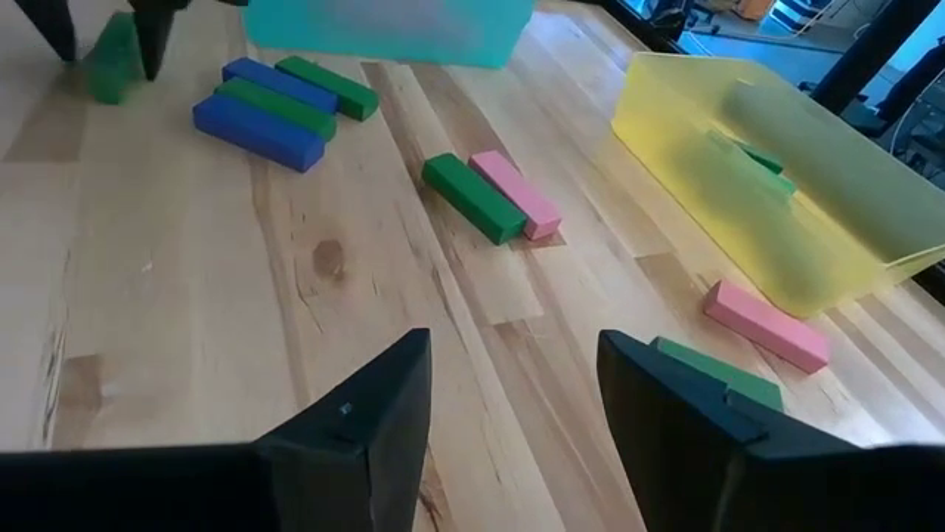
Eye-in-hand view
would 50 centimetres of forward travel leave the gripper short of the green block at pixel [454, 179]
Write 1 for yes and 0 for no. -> 0
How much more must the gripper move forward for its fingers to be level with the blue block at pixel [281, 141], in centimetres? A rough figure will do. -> For the fingertips to be even with the blue block at pixel [281, 141], the arm must advance 20 centimetres.
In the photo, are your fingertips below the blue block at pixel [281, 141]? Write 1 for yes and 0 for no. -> 1.
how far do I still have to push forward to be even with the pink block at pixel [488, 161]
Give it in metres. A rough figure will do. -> Measured along the approach axis, the fingertips are short of the pink block at pixel [488, 161] by 0.24 metres.
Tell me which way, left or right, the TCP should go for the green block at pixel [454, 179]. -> With the gripper as reference, the green block at pixel [454, 179] sits to the left.
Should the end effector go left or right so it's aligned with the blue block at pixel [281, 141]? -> Relative to the end effector, the blue block at pixel [281, 141] falls on the left.
